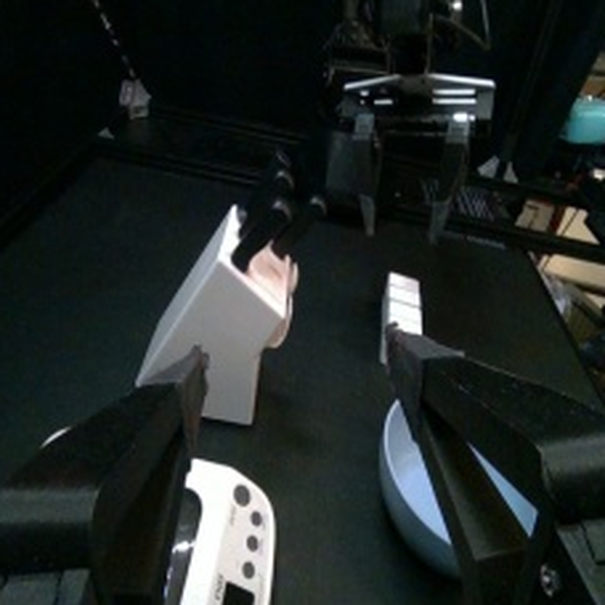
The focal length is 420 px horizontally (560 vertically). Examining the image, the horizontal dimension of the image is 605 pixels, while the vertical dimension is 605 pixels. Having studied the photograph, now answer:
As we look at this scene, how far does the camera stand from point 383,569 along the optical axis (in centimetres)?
33.0

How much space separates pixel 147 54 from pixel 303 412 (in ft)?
2.433

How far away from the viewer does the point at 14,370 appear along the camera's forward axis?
398 millimetres

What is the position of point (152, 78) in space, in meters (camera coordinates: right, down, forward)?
(-0.329, -0.369, 0.892)

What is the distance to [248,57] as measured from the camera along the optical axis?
33.68 inches

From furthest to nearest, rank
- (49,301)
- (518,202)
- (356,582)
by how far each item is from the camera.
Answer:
(518,202) > (49,301) > (356,582)

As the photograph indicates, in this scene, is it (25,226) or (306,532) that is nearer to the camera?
(306,532)

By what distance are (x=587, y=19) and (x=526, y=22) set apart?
97 millimetres

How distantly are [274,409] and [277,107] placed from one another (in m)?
0.622

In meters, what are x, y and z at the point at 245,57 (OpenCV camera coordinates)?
(-0.119, -0.385, 0.856)

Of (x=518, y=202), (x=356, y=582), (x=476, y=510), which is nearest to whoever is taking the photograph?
(x=476, y=510)

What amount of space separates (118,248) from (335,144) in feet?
1.206

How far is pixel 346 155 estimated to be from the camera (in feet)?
0.998

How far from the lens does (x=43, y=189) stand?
0.595m

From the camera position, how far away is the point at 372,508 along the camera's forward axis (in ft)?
1.187

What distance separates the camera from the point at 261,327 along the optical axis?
33.5 centimetres

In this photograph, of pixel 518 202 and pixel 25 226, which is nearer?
pixel 25 226

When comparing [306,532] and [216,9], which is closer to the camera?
[306,532]

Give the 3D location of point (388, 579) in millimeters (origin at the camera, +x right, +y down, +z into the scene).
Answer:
(67, 161, 325)

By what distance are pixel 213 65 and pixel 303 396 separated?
65.7 cm

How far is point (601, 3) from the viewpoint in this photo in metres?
0.732

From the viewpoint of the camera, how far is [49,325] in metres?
0.442

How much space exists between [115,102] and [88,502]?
0.896m
